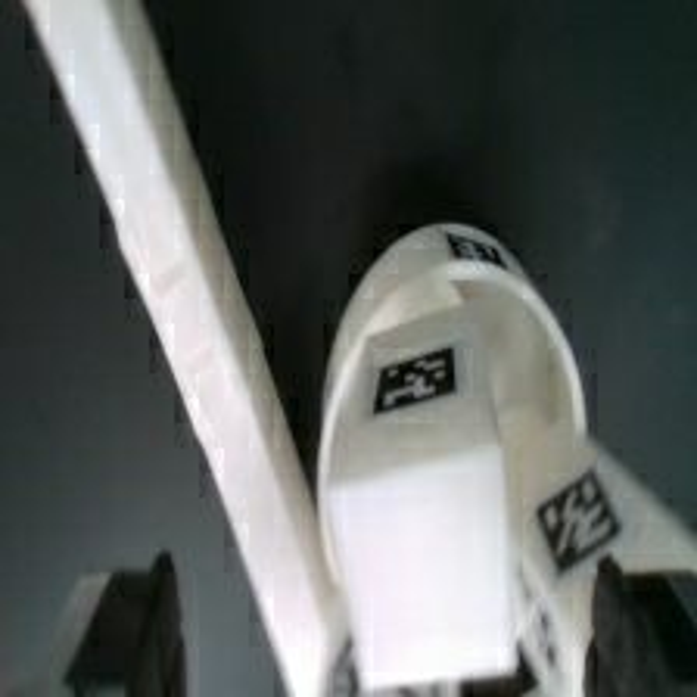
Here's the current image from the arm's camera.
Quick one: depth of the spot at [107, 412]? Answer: 8.2 in
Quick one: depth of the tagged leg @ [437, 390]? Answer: 4.7 in
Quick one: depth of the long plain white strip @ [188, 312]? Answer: 6.7 in
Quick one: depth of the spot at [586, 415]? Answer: 8.6 in
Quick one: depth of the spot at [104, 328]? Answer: 7.9 in
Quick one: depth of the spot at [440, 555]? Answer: 4.0 in
